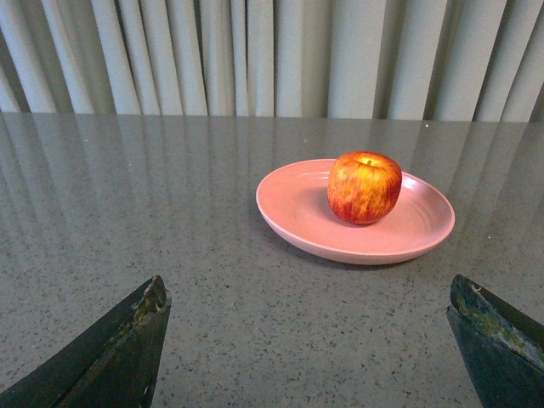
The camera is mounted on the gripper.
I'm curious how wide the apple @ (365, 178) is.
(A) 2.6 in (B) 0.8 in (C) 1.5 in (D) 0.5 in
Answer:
A
